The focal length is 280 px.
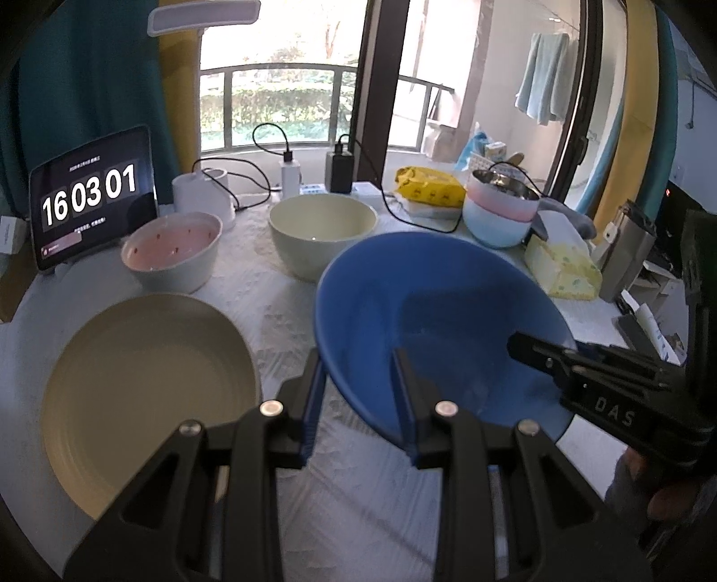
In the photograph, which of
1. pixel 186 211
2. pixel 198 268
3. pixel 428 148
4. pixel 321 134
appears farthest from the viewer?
pixel 428 148

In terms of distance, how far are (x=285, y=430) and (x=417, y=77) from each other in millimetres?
2406

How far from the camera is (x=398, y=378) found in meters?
0.099

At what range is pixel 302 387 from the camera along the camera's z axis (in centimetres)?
9.0

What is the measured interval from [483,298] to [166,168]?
472 mm

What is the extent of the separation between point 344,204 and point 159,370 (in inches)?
10.58

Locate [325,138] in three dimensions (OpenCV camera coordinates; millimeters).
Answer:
(-226, -1095, 1785)

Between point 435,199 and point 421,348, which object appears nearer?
point 421,348

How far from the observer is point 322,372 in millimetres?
105

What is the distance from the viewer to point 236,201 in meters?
0.407

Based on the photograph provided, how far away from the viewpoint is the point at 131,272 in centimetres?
19.1

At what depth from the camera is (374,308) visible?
0.584ft

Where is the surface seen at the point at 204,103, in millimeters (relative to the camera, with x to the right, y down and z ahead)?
(-990, -1206, 1276)

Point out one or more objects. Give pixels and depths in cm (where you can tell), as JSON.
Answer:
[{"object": "cream plate", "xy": [148, 394], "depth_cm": 16.0}, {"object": "cream bowl", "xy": [321, 233]}, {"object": "pink-lined bowl", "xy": [173, 253], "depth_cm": 28.0}, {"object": "clock tablet", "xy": [92, 202]}]

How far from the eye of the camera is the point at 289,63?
1310 millimetres

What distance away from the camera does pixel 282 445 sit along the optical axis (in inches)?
2.67

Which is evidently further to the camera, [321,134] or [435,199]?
[321,134]

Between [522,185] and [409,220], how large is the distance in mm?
207
